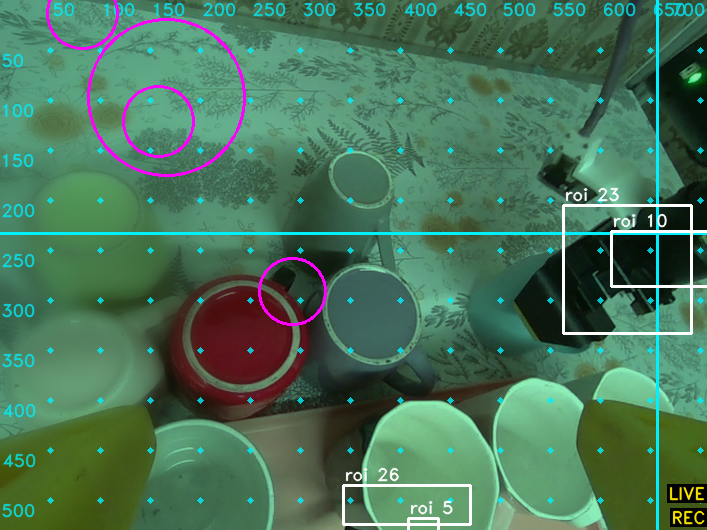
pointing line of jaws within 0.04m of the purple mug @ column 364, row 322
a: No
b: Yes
a
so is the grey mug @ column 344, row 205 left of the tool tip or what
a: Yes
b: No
a
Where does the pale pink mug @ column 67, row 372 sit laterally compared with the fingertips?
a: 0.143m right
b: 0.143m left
b
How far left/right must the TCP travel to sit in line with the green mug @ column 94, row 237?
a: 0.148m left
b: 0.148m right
a
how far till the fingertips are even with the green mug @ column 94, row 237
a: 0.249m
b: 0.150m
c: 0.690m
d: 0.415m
b
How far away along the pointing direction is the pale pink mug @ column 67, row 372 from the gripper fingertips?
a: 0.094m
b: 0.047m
a
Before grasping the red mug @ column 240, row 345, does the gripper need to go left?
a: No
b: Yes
b
